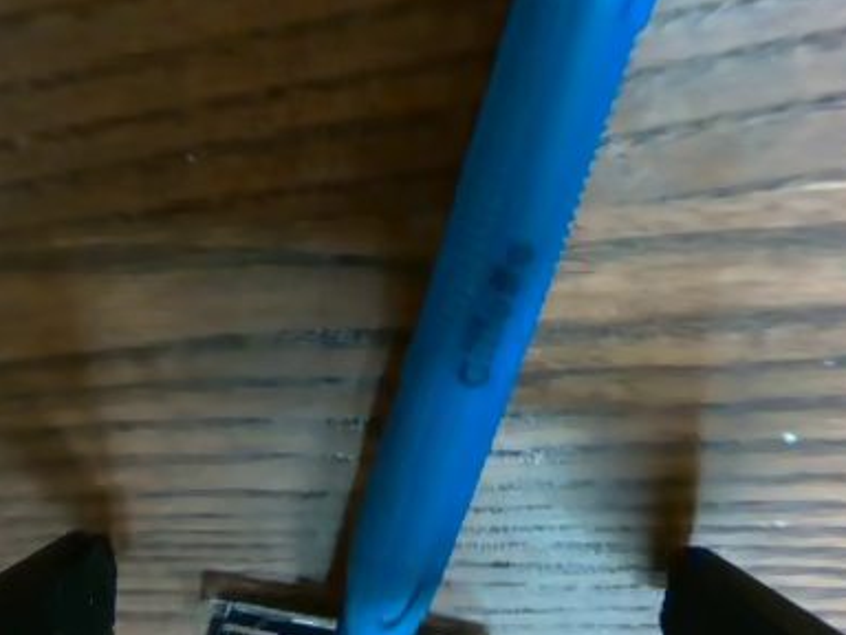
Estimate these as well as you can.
### Please report the distance between the fingertips and the blue razor @ (x=483, y=340).
40 mm

